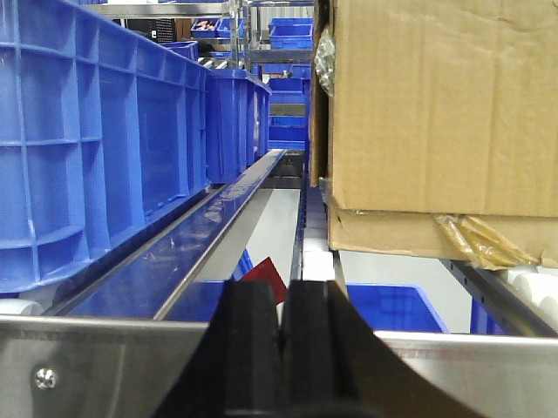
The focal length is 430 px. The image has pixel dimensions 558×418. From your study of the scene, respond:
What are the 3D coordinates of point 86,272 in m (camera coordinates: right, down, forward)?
(-0.125, 0.049, 0.284)

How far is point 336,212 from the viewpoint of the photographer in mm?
337

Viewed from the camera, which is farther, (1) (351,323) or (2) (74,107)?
(2) (74,107)

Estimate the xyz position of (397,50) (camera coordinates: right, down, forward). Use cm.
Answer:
(8.3, -10.2, 30.1)

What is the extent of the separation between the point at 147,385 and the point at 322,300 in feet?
0.40

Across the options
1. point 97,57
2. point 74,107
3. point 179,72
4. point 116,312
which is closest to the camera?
point 116,312

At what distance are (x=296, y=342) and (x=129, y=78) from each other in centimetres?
31.1

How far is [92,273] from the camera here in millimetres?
294

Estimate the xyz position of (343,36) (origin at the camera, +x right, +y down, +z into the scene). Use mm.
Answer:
(46, -114, 306)

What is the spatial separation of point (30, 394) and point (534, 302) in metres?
0.29

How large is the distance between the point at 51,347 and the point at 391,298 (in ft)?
3.07

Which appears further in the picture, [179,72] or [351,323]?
[179,72]

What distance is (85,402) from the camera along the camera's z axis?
0.19m

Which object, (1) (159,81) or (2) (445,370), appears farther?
(1) (159,81)

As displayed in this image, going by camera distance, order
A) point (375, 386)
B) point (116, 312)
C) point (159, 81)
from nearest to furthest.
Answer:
point (375, 386) → point (116, 312) → point (159, 81)

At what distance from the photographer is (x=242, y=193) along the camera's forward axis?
50.0 centimetres

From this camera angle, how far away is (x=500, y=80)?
294 millimetres

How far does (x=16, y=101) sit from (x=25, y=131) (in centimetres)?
1.7

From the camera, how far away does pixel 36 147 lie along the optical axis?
9.60 inches

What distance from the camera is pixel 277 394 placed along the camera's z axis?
0.236ft

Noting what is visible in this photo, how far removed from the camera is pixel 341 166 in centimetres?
32.0

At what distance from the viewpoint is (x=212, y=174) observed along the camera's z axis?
0.66m

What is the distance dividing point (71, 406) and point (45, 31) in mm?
192
